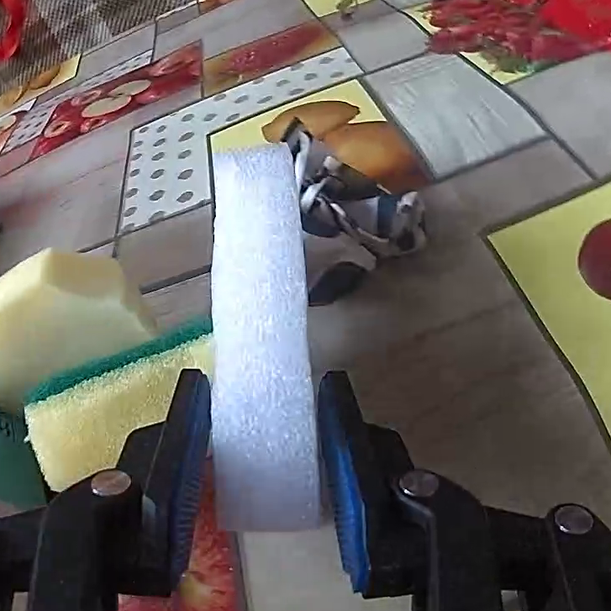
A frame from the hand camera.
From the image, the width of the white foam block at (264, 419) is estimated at 2.0cm.
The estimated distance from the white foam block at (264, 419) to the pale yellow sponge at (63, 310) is 8.0cm.
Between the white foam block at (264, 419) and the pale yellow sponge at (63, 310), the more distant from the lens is the pale yellow sponge.
